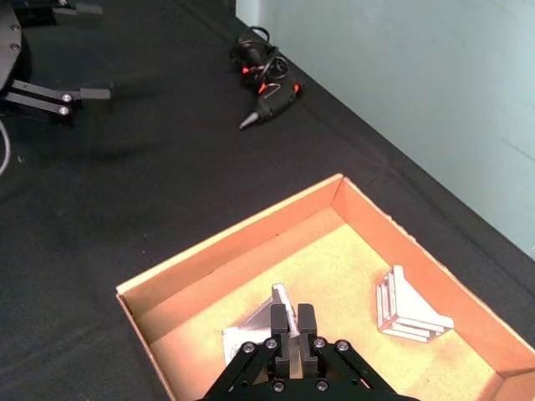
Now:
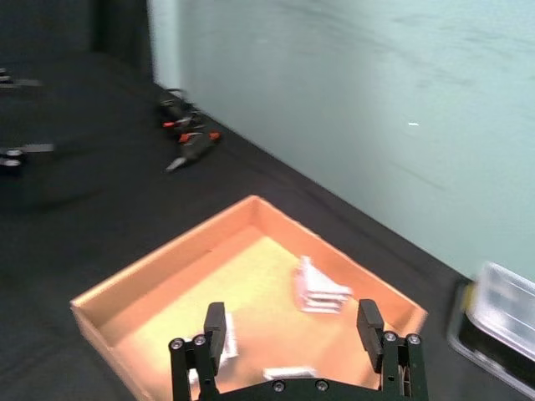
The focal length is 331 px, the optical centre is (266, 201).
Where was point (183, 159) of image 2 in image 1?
[258, 114]
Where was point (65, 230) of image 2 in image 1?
[121, 187]
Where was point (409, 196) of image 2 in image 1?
[520, 187]
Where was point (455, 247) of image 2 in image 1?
out of view
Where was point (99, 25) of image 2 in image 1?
out of view
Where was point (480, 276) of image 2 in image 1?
out of view
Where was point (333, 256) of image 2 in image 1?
[432, 270]
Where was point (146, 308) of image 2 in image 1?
[198, 297]
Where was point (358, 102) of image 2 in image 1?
[479, 60]
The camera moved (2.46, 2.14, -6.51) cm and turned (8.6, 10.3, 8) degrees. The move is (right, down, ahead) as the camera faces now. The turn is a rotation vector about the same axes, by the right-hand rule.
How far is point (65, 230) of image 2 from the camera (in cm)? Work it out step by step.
In image 1: (121, 187)
Lens distortion: small
Corrected for the turn = (121, 187) rotated by (-8.6, -10.3, -8) degrees = (44, 265)
Parallax in y = 265 - 230 = 35 px
Pixels from centre = 265 - 201 = 64 px
Depth = (focal length * move down - pixels from centre * move ahead) / parallax = (331 * 2.14 - 64 * (-6.51)) / 35 = (708.34 - (-416.64)) / 35 = 1124.98 / 35 = 32.1 cm
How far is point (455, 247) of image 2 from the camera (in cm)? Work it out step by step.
In image 1: out of view, so can't triangulate
Estimated depth: about 65.6 cm
